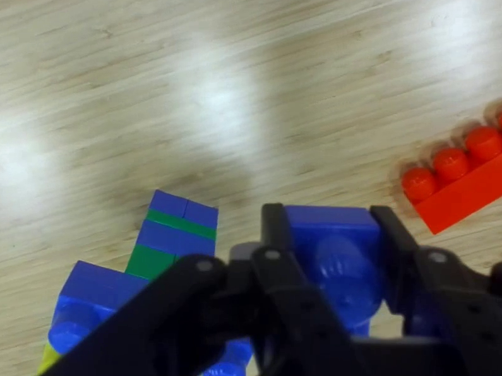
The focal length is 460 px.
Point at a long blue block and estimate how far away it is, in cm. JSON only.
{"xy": [163, 238], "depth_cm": 37.2}
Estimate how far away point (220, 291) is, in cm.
11.5
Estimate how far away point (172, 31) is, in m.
0.377
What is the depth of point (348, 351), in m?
0.082
